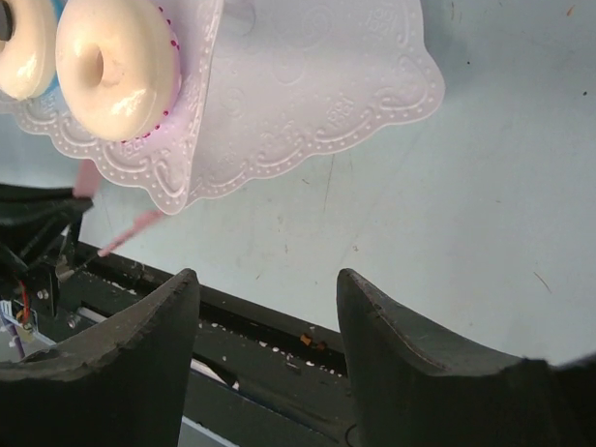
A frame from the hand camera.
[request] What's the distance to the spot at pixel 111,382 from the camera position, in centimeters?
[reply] 6.7 centimeters
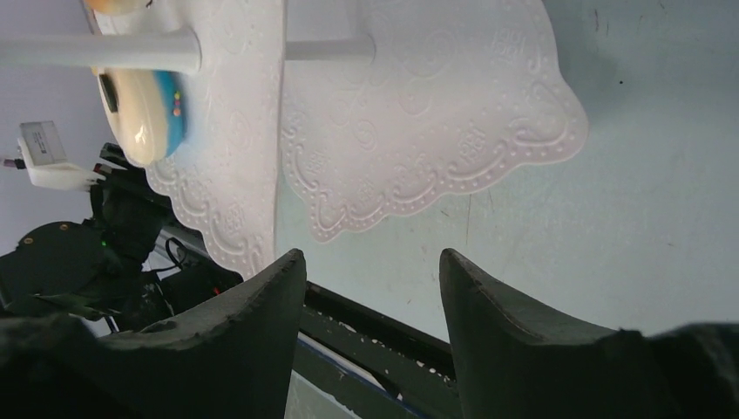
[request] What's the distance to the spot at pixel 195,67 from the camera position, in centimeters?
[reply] 18.4 centimeters
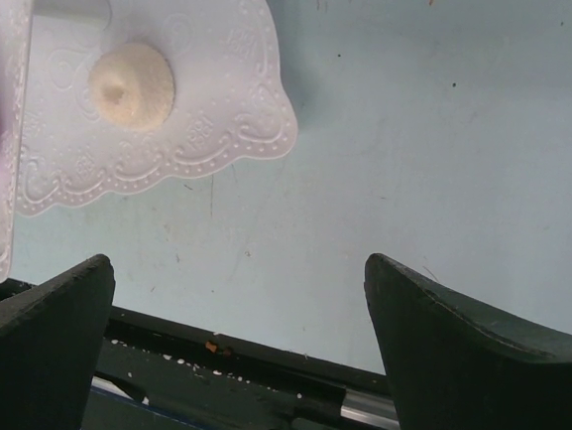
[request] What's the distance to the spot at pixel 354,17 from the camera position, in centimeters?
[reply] 24.0 centimeters
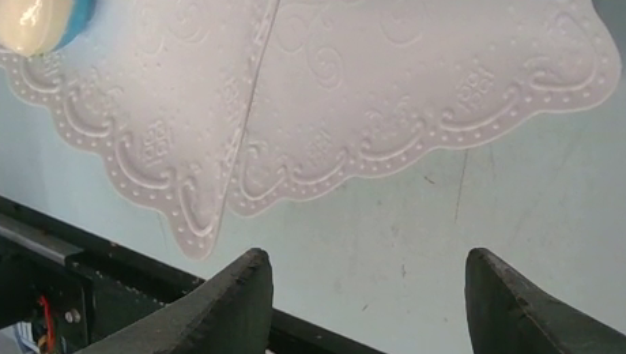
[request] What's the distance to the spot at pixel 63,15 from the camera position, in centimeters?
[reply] 23.7 centimeters
